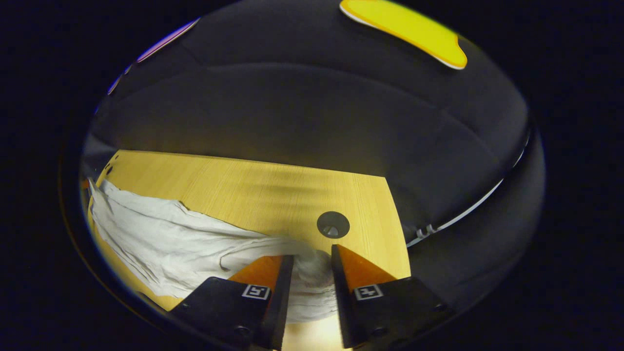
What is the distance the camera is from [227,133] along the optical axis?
233 millimetres

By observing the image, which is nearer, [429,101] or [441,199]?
[429,101]

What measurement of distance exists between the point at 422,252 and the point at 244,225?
1.590 feet

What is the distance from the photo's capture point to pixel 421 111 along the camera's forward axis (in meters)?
0.165

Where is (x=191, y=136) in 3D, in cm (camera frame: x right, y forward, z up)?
(-24.3, 23.0, 9.8)

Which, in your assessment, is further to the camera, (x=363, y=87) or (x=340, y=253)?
(x=363, y=87)

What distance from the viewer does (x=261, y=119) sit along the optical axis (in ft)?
0.682

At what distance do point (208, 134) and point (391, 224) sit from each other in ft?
1.293

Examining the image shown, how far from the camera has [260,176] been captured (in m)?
0.305

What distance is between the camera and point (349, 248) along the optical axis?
221 millimetres

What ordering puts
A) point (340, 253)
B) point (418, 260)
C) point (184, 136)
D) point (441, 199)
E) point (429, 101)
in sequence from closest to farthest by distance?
point (340, 253) → point (429, 101) → point (184, 136) → point (441, 199) → point (418, 260)

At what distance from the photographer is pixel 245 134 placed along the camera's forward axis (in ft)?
0.786

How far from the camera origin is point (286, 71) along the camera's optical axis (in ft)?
0.450

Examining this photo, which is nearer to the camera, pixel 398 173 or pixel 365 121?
pixel 365 121

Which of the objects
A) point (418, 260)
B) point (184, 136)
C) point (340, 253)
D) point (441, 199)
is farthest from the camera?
point (418, 260)

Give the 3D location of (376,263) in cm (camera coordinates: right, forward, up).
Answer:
(10.3, 20.2, -15.4)

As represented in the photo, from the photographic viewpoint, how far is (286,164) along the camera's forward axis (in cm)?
32.5

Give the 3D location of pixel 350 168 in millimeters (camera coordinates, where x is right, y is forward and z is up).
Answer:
(81, 323, 26)

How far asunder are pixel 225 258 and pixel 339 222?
18.8 cm

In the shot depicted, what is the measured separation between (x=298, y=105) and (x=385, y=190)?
26.4 centimetres

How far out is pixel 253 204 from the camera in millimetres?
258

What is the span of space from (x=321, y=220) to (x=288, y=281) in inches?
6.99

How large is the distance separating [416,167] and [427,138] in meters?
0.090
